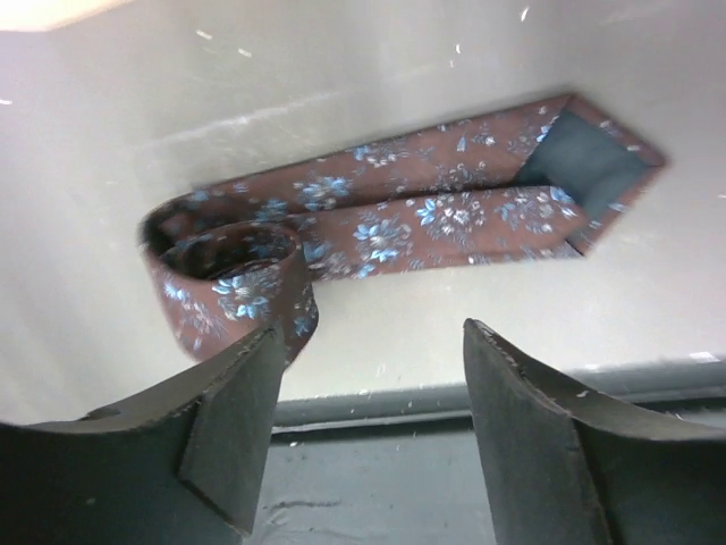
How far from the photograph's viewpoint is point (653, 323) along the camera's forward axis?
0.793 feet

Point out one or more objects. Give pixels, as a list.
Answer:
- tie [374, 233]

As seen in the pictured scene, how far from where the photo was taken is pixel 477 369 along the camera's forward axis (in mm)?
128

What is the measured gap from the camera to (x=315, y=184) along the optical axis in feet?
0.771

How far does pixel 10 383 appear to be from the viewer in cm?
35.0

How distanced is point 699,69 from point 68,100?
31.0 cm

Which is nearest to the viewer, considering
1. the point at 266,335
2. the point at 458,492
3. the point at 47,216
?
the point at 266,335

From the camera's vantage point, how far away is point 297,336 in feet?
0.716

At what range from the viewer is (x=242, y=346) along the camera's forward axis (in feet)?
0.384

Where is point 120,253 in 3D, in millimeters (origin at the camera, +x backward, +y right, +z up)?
(-278, -157, 12)

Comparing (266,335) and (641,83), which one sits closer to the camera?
(266,335)

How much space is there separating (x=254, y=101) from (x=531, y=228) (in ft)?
0.501

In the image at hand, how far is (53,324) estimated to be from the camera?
0.314 m

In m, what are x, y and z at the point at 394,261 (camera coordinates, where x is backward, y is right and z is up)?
(-0.238, 0.014, 0.006)

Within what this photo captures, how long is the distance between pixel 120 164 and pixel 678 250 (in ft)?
1.000

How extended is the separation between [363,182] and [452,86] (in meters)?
0.062

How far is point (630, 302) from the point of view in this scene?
23.9 centimetres

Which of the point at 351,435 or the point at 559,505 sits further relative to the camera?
the point at 351,435
